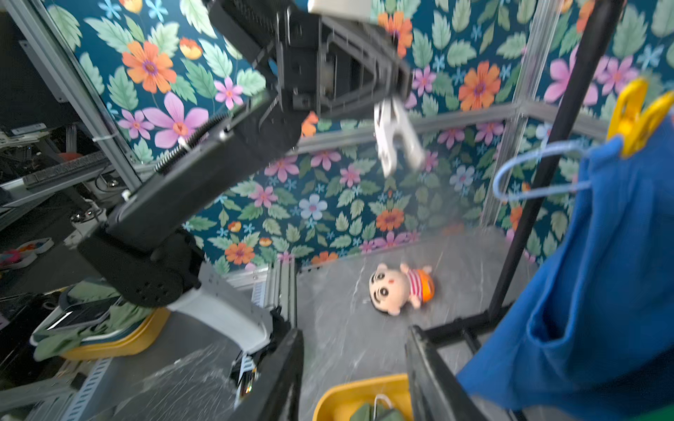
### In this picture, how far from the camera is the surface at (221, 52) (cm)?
Maybe 48.8 cm.

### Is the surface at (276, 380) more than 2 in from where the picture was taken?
Yes.

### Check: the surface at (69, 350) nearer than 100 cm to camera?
Yes.

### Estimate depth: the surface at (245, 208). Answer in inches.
That's 27.4 in.

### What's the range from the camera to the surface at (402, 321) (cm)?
It's 61.4 cm away.

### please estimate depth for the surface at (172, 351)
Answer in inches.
24.1 in or so.

